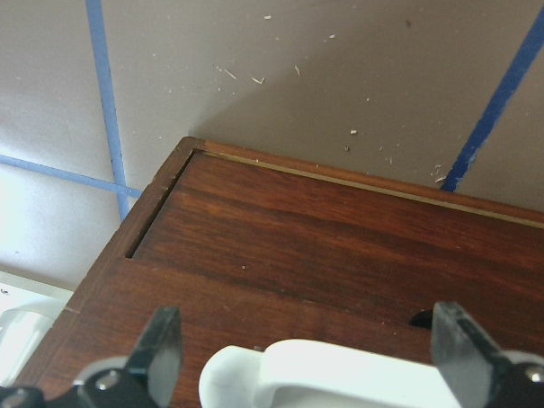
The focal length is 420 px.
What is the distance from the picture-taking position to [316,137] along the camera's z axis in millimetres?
274

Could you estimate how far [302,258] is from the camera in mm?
227

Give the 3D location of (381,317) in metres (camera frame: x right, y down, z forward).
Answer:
(0.054, 0.056, 0.205)

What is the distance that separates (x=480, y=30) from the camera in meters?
0.21

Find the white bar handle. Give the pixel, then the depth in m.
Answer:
[340,376], 0.186 m

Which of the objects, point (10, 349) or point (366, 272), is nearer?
point (366, 272)

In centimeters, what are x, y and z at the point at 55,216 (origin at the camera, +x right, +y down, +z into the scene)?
(-20.4, 1.1, 39.6)

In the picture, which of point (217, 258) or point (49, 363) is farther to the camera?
point (217, 258)

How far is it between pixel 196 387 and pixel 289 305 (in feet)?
0.18

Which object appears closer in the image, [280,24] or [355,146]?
[280,24]

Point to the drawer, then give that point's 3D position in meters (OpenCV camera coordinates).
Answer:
[324,252], at (0.029, 0.027, 0.231)

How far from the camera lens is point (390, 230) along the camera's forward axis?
0.25 m

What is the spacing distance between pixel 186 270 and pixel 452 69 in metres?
0.18

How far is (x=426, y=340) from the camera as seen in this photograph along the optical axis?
0.622 feet

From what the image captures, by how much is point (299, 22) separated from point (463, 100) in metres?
0.10

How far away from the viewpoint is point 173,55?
25.8cm

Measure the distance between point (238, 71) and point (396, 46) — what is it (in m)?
0.09

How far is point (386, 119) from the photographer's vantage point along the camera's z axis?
254 mm

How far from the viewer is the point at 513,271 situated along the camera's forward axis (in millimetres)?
242
